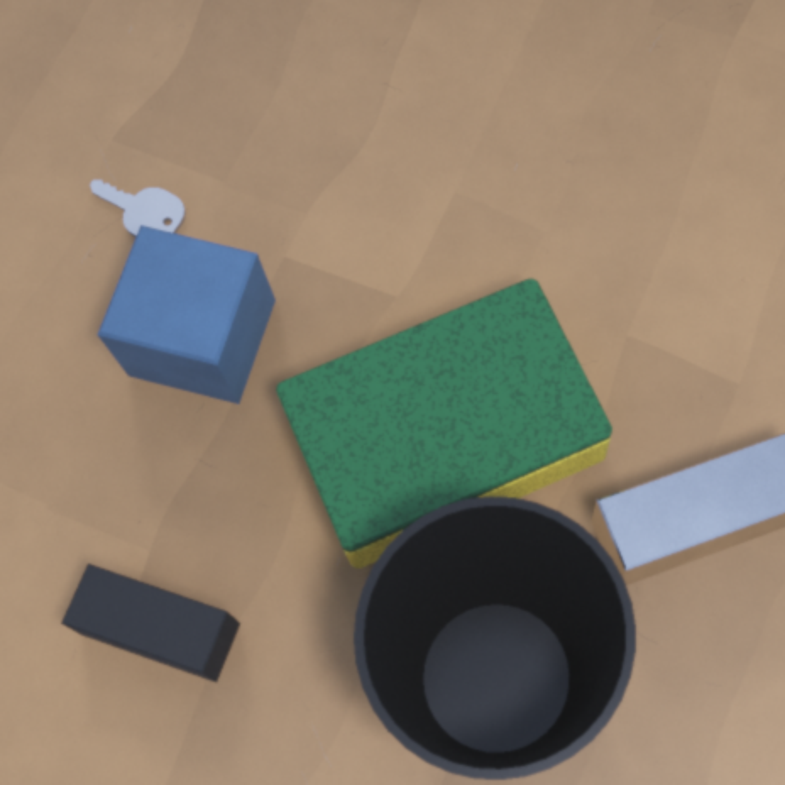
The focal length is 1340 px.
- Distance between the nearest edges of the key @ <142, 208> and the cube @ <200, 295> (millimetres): 15
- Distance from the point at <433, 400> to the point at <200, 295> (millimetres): 96
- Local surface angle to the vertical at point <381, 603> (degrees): 7
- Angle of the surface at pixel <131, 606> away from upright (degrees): 90
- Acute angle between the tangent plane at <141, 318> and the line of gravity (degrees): 90
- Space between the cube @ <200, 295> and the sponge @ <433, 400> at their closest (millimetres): 21
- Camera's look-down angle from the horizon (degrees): 70
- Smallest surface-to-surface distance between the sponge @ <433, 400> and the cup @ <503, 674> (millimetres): 25
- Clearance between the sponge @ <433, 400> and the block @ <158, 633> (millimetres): 46
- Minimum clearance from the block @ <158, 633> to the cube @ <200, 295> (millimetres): 79
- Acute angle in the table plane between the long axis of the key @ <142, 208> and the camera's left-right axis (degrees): 31
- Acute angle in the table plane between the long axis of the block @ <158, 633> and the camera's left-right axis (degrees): 20
